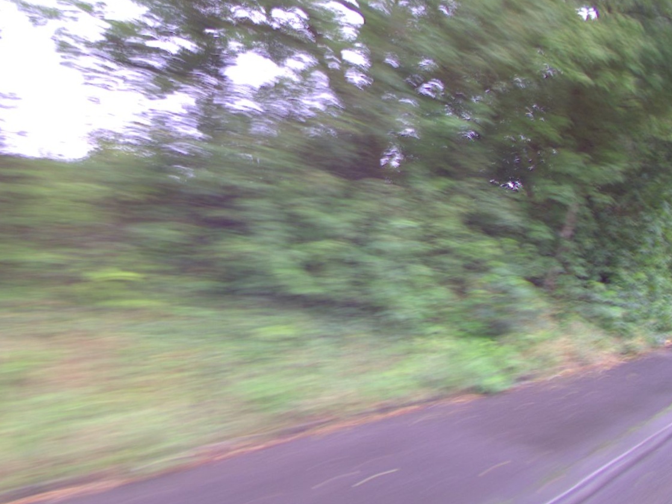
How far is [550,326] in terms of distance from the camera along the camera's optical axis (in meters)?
8.47

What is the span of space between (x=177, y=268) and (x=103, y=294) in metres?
1.20

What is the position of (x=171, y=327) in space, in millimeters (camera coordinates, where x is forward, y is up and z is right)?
(5059, -635, -1438)

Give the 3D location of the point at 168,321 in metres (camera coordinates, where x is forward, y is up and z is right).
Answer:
(5.18, -0.60, -1.50)

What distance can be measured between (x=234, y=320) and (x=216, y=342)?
1.11 feet

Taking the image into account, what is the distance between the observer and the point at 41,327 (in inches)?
171

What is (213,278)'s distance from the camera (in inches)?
227

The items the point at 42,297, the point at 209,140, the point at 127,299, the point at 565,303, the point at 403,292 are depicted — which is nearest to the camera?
the point at 42,297

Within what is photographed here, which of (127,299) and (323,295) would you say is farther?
(323,295)

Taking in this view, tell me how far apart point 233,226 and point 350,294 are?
1408 millimetres

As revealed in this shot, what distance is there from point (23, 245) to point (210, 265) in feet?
5.58

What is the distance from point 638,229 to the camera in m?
13.2

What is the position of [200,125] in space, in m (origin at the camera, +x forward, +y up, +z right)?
(6.67, 1.39, -1.54)

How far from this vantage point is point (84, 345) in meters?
4.39

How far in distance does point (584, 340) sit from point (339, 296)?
182 inches

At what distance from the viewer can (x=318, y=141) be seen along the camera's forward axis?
24.3ft

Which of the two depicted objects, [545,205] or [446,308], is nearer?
[446,308]

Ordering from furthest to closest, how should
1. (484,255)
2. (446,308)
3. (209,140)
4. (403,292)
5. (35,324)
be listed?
(484,255) → (446,308) → (403,292) → (209,140) → (35,324)

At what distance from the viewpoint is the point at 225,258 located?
18.1 ft

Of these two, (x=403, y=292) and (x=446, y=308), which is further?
(x=446, y=308)

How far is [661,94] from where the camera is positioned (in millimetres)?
10323

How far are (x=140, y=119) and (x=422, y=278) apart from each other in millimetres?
3689

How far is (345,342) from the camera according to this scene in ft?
20.8
